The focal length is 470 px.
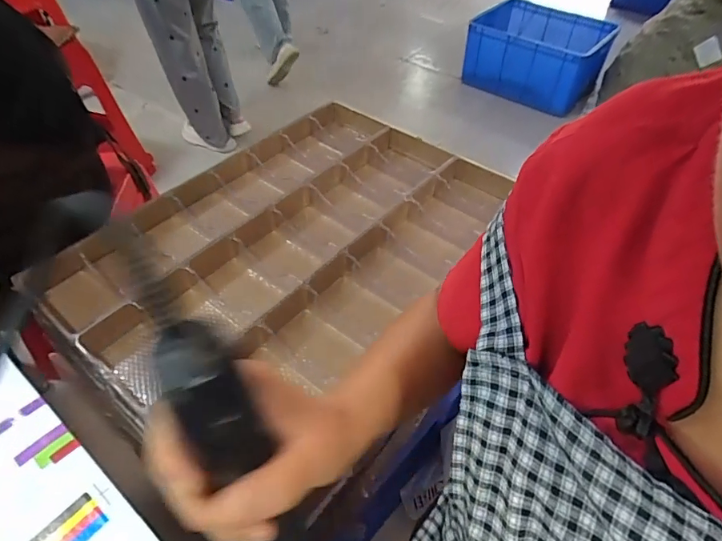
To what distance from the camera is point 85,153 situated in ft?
2.730

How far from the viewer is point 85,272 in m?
0.691

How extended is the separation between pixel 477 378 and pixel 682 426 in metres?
0.109

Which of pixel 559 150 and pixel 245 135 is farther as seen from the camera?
pixel 245 135

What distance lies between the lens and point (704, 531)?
18.3 centimetres

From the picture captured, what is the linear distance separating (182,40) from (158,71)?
779mm

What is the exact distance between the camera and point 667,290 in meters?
0.199

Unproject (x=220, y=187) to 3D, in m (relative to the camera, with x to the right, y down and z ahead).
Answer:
(-0.247, -0.146, 0.818)

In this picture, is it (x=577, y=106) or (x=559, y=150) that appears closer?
(x=559, y=150)

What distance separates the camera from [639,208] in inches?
8.12

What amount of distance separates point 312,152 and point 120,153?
1.571 ft

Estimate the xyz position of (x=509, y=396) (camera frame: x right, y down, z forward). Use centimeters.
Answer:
(8.7, 7.4, 27.2)

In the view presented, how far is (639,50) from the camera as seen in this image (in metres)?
1.958

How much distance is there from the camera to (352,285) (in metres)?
0.698

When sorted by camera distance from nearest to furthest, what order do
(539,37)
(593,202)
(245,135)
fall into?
1. (593,202)
2. (245,135)
3. (539,37)

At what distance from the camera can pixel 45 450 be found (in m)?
0.377

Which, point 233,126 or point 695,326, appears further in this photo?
point 233,126

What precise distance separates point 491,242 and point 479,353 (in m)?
0.078

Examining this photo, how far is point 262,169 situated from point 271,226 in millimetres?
167

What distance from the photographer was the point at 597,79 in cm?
232.6

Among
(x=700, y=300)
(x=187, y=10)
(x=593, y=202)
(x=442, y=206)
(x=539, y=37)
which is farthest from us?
(x=539, y=37)

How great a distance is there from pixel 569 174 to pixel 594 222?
0.028m

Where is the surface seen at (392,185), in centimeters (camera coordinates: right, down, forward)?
(6.0, -16.2, 88.6)
